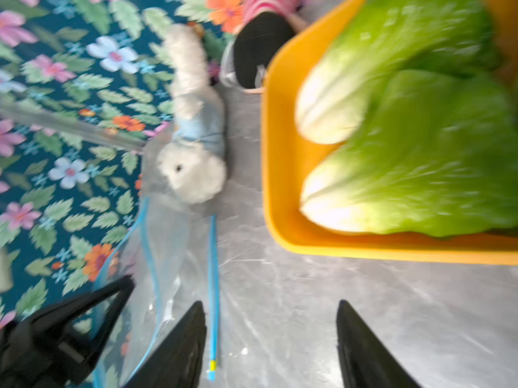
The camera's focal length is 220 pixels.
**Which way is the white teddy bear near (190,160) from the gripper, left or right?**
The answer is left.

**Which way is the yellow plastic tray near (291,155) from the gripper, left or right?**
The answer is right.

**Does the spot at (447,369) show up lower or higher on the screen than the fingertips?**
The spot at (447,369) is lower in the photo.

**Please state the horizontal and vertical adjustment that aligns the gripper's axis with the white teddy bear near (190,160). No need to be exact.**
To center the white teddy bear near (190,160) on the tool axis, the gripper moves 133 mm left and 41 mm down.

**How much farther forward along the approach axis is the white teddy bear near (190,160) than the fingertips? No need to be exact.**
Looks like 300 mm.

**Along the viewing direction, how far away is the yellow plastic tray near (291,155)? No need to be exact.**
The camera is 308 mm from the yellow plastic tray near (291,155).

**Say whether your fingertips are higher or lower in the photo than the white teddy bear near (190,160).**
The fingertips are lower in the photo.

